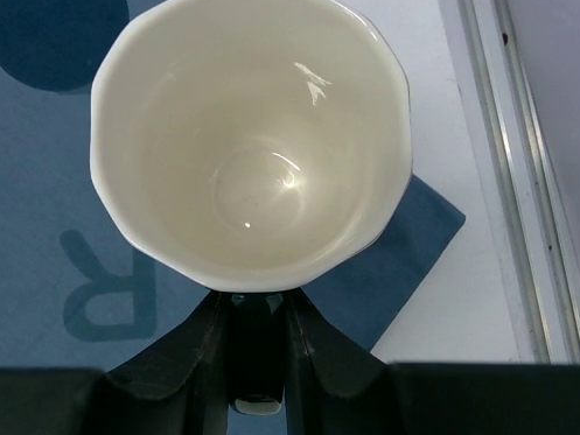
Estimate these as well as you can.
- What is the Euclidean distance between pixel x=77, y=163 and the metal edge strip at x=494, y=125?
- ~21.6 centimeters
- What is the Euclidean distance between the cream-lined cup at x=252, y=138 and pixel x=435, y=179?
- ~12.9 centimeters
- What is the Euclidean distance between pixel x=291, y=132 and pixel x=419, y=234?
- ~11.9 centimeters
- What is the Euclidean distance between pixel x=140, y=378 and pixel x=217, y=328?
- ~3.1 centimeters
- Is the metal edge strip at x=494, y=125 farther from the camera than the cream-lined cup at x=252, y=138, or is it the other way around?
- the metal edge strip
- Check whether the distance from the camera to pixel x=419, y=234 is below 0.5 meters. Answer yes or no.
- yes
